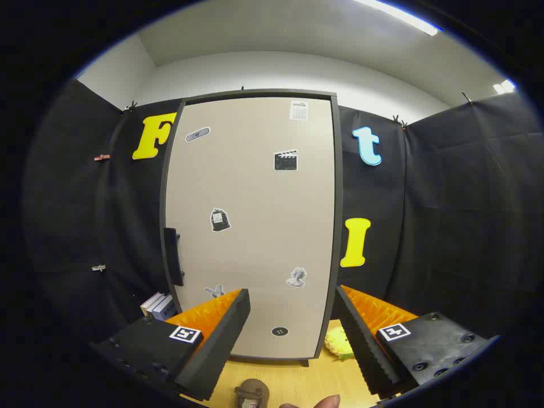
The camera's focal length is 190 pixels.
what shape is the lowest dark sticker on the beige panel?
it's a small oval.

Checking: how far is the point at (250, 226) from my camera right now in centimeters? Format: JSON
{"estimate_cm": 37.3}

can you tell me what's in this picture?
a fisheye view of a beige door-like panel with a dark frame and several stickers on it, with big letters on the black covering around it and two gripper jaws in the foreground.

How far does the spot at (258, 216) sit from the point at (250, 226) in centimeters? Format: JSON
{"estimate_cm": 2.8}

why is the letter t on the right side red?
it isn't red, the t is light blue.

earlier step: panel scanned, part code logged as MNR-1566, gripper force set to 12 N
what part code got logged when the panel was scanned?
MNR-1566

